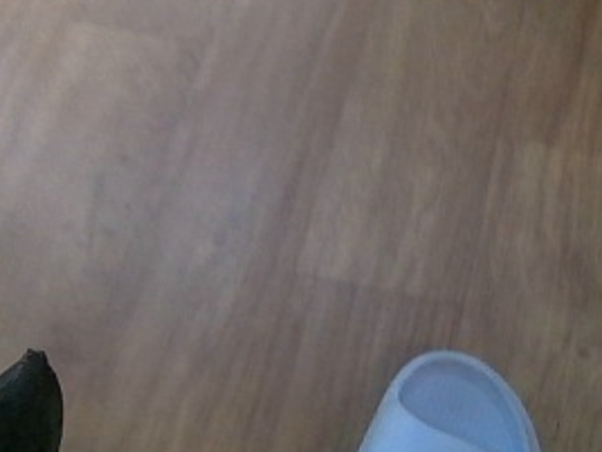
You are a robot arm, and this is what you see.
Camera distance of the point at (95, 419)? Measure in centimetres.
53.5 centimetres
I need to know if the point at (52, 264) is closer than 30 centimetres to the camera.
no
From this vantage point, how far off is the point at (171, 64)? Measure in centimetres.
63.6 centimetres
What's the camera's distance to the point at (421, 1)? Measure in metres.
0.644 metres
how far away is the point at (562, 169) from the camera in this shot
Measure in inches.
22.7 inches
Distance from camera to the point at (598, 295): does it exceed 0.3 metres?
yes
